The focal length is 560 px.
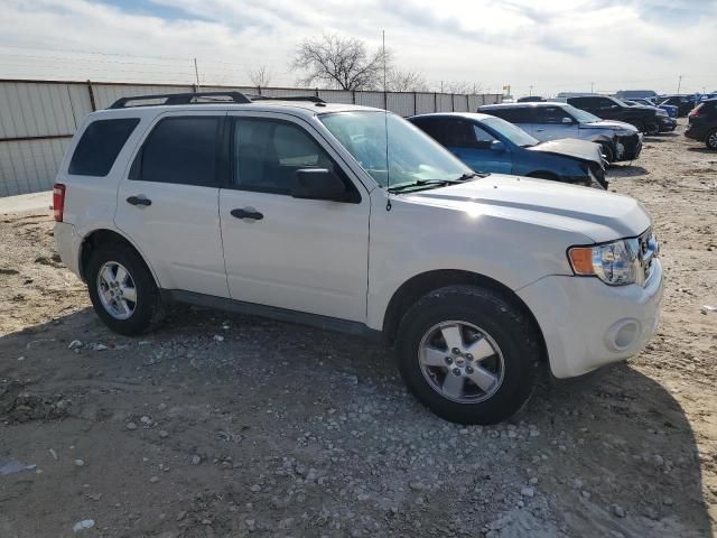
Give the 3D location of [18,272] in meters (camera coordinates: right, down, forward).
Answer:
(-3.99, 0.05, 6.55)

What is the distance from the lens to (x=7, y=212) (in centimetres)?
984

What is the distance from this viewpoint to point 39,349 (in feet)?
15.2

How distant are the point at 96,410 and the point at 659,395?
3682 mm

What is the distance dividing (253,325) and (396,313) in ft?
6.10

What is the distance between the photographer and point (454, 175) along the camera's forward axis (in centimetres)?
414

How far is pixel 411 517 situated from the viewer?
266 centimetres

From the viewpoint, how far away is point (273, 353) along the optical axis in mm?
4398

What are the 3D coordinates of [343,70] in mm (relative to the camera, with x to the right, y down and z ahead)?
(-1268, -16668, 46781)

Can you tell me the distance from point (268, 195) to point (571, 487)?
2528mm

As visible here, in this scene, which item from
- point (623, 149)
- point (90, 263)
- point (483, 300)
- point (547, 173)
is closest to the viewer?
point (483, 300)

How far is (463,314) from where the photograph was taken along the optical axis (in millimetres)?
3150

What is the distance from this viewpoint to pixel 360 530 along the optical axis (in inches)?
101

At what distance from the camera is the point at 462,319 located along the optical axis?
125 inches

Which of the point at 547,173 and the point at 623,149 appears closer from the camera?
the point at 547,173

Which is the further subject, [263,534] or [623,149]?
[623,149]

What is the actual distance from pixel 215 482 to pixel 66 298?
3.82m

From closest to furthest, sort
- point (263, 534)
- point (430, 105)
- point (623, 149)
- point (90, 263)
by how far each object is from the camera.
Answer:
point (263, 534), point (90, 263), point (623, 149), point (430, 105)

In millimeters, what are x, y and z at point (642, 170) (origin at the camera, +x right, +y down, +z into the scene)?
(7482, -2582, 14703)

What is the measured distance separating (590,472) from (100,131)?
176 inches

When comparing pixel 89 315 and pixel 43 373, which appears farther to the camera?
pixel 89 315

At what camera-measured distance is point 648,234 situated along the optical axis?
11.3 ft

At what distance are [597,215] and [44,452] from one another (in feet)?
11.3
